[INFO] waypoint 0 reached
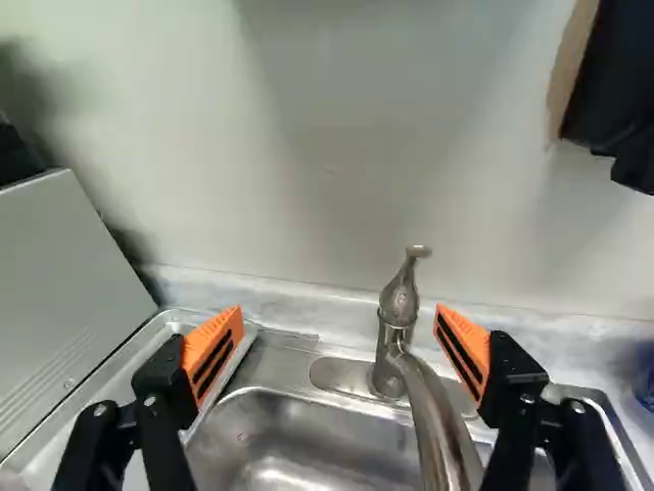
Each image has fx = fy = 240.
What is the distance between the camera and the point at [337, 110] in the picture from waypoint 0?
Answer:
0.286 meters
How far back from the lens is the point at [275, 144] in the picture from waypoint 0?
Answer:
0.326 meters
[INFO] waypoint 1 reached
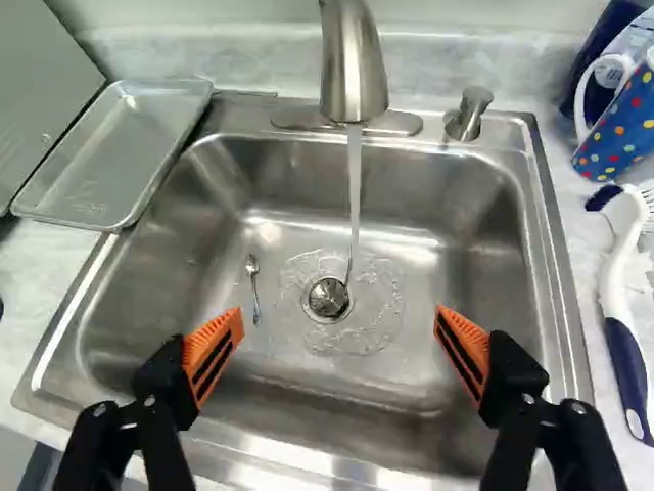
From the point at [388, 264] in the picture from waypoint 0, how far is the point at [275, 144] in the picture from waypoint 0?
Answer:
0.239 meters
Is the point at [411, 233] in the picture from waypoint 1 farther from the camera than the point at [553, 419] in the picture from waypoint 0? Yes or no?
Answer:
yes
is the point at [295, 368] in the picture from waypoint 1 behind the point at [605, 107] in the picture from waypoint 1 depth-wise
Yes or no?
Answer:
yes
